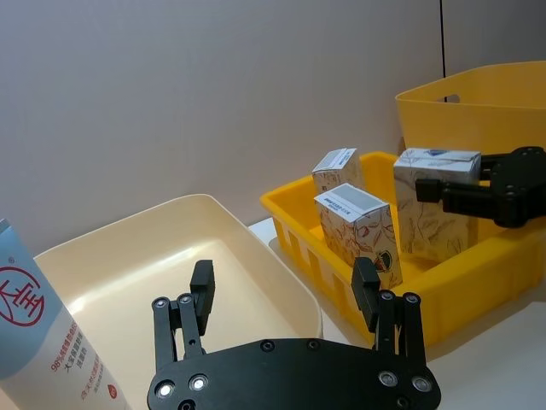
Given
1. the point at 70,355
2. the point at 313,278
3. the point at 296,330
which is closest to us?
the point at 70,355

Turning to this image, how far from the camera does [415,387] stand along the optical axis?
0.111 metres

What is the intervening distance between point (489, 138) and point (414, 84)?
0.209m

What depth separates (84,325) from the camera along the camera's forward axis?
0.387m

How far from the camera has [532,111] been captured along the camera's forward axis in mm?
318

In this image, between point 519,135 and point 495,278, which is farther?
point 519,135

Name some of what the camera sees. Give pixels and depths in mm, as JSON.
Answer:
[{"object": "light-blue tube", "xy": [43, 334], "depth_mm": 195}]

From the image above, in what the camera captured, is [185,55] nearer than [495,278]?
No

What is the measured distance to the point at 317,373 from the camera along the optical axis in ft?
0.378

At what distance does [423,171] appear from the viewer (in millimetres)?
283

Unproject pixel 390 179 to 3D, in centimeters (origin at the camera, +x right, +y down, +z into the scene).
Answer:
(15.4, -3.5, 43.6)

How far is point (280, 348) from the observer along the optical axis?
124mm

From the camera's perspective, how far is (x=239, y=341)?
0.996 feet

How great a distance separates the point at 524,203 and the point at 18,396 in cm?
32.3

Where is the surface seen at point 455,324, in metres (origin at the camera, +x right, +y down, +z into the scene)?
(0.139, 0.089, 0.252)

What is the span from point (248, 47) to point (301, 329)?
1.144ft

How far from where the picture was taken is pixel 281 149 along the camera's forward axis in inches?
19.50

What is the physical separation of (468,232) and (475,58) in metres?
0.446
